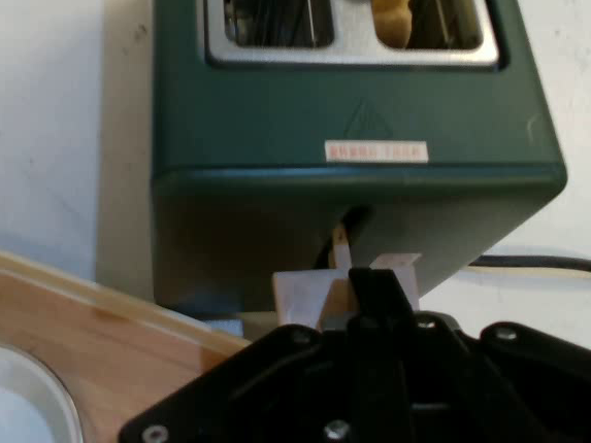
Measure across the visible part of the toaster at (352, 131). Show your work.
True size: about 12.2 cm
Edges: (153, 131), (554, 131)
Size in pixels = 554 - 153 = 401 px
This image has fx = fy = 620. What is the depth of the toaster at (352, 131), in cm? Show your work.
Distance from the camera = focal length * true size / size in pixels = 620 * 12.2 / 401 = 18.9 cm
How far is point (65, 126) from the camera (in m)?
0.353
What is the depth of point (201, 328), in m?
0.296
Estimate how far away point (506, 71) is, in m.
0.199
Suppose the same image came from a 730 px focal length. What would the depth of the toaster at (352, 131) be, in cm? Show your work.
Distance from the camera = focal length * true size / size in pixels = 730 * 12.2 / 401 = 22.2 cm
